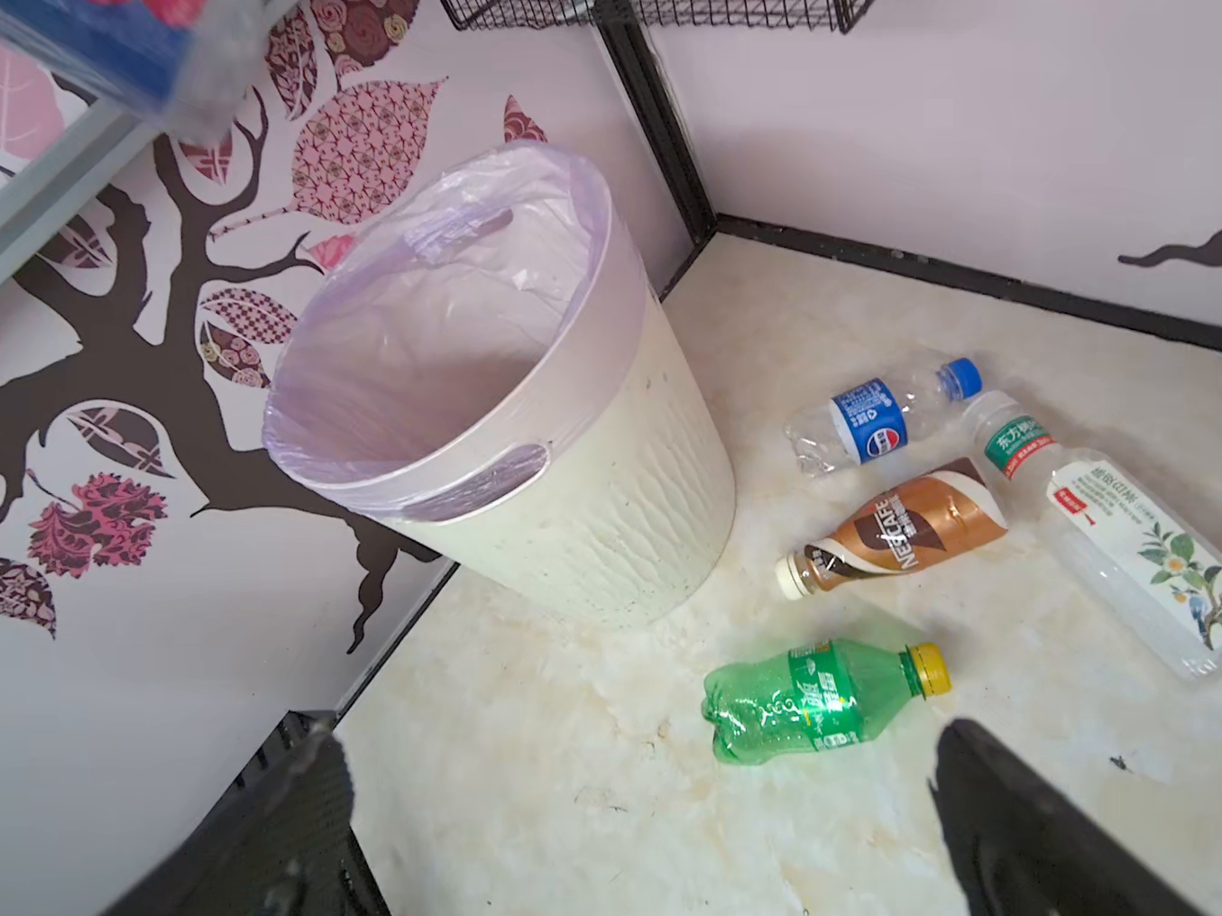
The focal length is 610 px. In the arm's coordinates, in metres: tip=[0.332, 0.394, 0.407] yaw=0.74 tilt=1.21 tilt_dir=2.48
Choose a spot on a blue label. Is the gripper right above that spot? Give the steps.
Blue label: pixel (872, 413)
Spot straight below the gripper: (901, 908)
Offset right in the picture ≈ 0.065 m (measured in the arm's xy plane; from this camera angle, the point appears left of the landing spot)
Offset up in the picture ≈ 0.290 m
Picture right, in the arm's axes = (cos(yaw), sin(yaw)) = (cos(0.74), sin(0.74)) = (0.738, 0.674)
Picture up, in the arm's axes = (-sin(yaw), cos(yaw)) = (-0.674, 0.738)
Move = offset right · picture right + offset up · picture up = 0.065 · (0.738, 0.674) + 0.290 · (-0.674, 0.738) = (-0.147, 0.258) m
New position = tip + move = (0.332, 0.394) + (-0.147, 0.258) = (0.185, 0.652) m
Distance to move = √((-0.147)² + 0.258²) = 0.297 m
Lined up (within 0.02 m)? 0.297 ≥ 0.02, so no
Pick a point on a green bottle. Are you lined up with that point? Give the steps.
Green bottle: pixel (818, 699)
Spot straight below the gripper: (901, 908)
Offset right in the picture ≈ -0.018 m
Offset up in the picture ≈ 0.098 m
Picture right, in the arm's axes = (cos(yaw), sin(yaw)) = (cos(0.74), sin(0.74)) = (0.738, 0.674)
Picture up, in the arm's axes = (-sin(yaw), cos(yaw)) = (-0.674, 0.738)
Move = offset right · picture right + offset up · picture up = -0.018 · (0.738, 0.674) + 0.098 · (-0.674, 0.738) = (-0.079, 0.060) m
New position = tip + move = (0.332, 0.394) + (-0.079, 0.060) = (0.253, 0.454) m
Distance to move = √((-0.079)² + 0.060²) = 0.099 m
Lined up (within 0.02 m)? 0.099 ≥ 0.02, so no
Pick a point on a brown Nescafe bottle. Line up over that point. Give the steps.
Brown Nescafe bottle: pixel (932, 518)
Spot straight below the gripper: (901, 908)
Offset right in the picture ≈ 0.082 m
Offset up in the picture ≈ 0.196 m
Picture right, in the arm's axes = (cos(yaw), sin(yaw)) = (cos(0.74), sin(0.74)) = (0.738, 0.674)
Picture up, in the arm's axes = (-sin(yaw), cos(yaw)) = (-0.674, 0.738)
Move = offset right · picture right + offset up · picture up = 0.082 · (0.738, 0.674) + 0.196 · (-0.674, 0.738) = (-0.072, 0.200) m
New position = tip + move = (0.332, 0.394) + (-0.072, 0.200) = (0.260, 0.594) m
Distance to move = √((-0.072)² + 0.200²) = 0.213 m
Lined up before the move (within 0.02 m)? 0.213 ≥ 0.02, so no
